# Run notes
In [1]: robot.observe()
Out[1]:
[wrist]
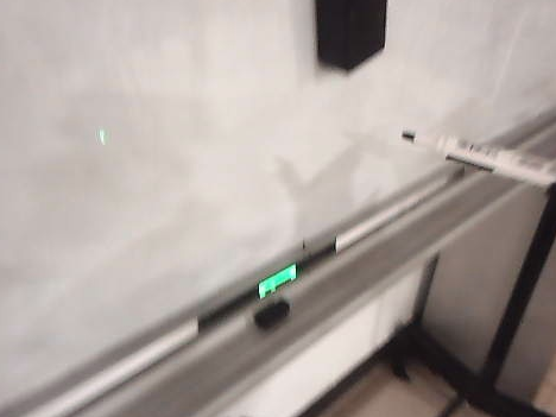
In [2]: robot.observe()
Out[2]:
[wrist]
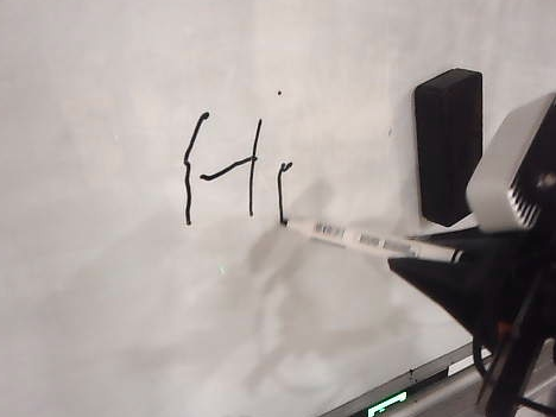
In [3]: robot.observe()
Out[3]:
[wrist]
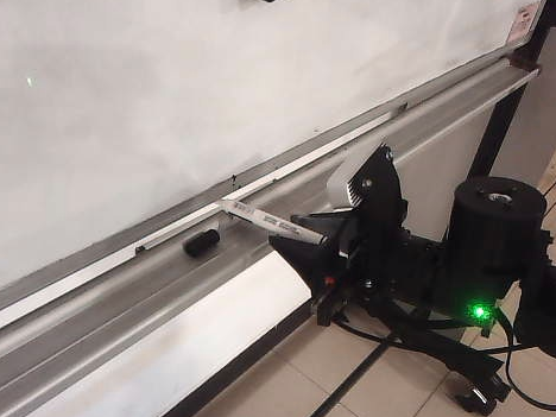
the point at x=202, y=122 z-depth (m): 0.5
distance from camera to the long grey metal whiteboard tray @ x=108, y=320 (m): 0.4
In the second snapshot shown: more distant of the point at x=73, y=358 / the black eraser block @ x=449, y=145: black eraser block @ x=449, y=145
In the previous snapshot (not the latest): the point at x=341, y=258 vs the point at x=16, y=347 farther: point at x=341, y=258
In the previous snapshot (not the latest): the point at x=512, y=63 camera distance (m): 0.5
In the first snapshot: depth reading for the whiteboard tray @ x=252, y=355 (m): 0.4
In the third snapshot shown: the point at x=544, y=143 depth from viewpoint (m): 1.2
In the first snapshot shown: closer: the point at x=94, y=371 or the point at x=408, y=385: point at x=94, y=371
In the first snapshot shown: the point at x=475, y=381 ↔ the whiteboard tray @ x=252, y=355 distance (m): 1.3
